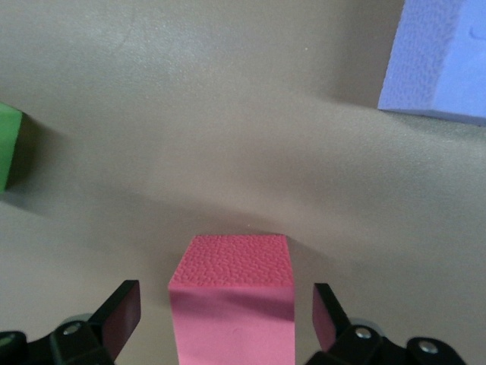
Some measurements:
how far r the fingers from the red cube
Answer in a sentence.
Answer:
The straight-line distance between the gripper tips and the red cube is 0.026 metres.
